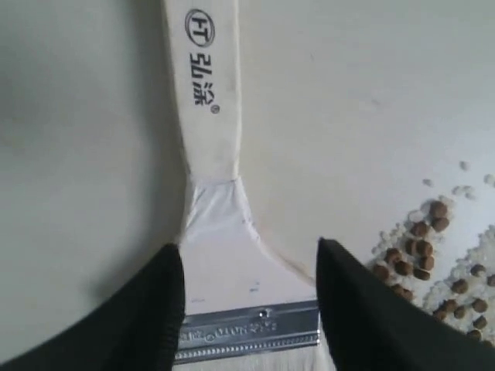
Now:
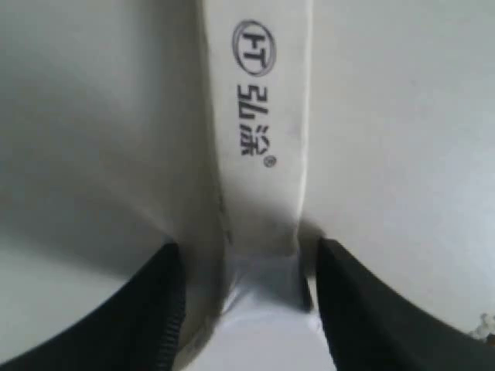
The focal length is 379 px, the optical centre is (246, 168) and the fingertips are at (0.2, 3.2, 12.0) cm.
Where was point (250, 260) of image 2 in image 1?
[204, 185]
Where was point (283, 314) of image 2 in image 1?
[230, 228]
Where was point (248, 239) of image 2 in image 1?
[202, 168]
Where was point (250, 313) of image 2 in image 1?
[207, 227]
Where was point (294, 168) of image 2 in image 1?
[232, 114]
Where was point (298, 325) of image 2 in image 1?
[242, 236]
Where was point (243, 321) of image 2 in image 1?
[202, 234]
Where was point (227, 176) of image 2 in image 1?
[185, 121]
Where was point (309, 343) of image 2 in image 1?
[251, 252]
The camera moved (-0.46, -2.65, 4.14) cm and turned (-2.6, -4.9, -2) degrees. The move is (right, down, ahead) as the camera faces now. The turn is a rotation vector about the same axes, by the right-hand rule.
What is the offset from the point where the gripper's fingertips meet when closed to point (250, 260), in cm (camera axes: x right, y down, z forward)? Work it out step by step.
In image 1: (204, 185)
Lens distortion: small
Corrected for the turn = (204, 185) rotated by (2.6, 4.9, 2) degrees = (236, 167)
Shift in y = 167 - 260 = -93 px
Pixels from centre = 167 - 168 = -1 px
Depth = (focal length × move down - pixels from centre × move ahead) / shift = (379 × (-2.65) - (-1) × 4.14) / (-93) = (-1004.35 - (-4.14)) / (-93) = -1000.21 / (-93) = 10.8 cm
Right of the camera = (x - centre x) × depth / focal length = (250 - 246) × 10.8 / 379 = 0.1 cm
Down from the camera = (y - centre y) × depth / focal length = (260 - 168) × 10.8 / 379 = 2.6 cm
Offset = (right, down, depth) - fingertips = (0.1, 2.6, 10.8) - (0.2, 3.2, 12.0) = (-0.1, -0.6, -1.2) cm
Between the fingers? maybe
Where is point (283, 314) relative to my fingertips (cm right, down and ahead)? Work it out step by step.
In image 1: (230, 228)
Lens distortion: small
Corrected for the turn = (230, 228) rotated by (2.6, 4.9, 2) degrees = (261, 210)
Shift in y = 210 - 314 = -104 px
Pixels from centre = 210 - 168 = 42 px
Depth = (focal length × move down - pixels from centre × move ahead) / shift = (379 × (-2.65) - 42 × 4.14) / (-104) = (-1004.35 - 173.88) / (-104) = -1178.23 / (-104) = 11.3 cm
Right of the camera = (x - centre x) × depth / focal length = (283 - 246) × 11.3 / 379 = 1.1 cm
Down from the camera = (y - centre y) × depth / focal length = (314 - 168) × 11.3 / 379 = 4.4 cm
Offset = (right, down, depth) - fingertips = (1.1, 4.4, 11.3) - (0.2, 3.2, 12.0) = (0.9, 1.2, -0.7) cm
Between the fingers? yes
